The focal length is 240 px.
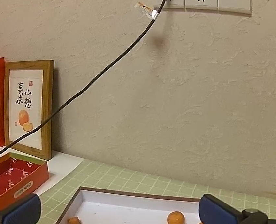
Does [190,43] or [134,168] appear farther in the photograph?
[134,168]

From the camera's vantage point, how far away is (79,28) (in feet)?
2.386

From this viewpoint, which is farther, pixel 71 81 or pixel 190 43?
pixel 71 81

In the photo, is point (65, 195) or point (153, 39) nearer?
point (65, 195)

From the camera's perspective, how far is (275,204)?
57.4 centimetres

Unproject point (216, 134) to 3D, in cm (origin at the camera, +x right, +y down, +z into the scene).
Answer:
(21.9, 6.0, 65.5)

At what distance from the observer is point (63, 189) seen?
2.080 feet

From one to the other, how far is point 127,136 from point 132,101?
111 millimetres

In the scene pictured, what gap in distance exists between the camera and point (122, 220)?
522 millimetres

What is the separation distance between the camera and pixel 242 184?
652 millimetres

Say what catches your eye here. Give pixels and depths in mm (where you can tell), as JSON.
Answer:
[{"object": "red open box", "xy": [3, 182], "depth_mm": 640}, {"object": "black cable", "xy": [115, 61]}]

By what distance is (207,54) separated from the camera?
61.4 centimetres

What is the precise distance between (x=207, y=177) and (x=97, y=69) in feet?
1.543

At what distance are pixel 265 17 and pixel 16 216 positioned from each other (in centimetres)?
65.2

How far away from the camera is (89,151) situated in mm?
825

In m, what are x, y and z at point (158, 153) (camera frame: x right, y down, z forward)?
(0.063, 0.125, 0.732)

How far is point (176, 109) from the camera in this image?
2.237 ft

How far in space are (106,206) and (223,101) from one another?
1.347 feet
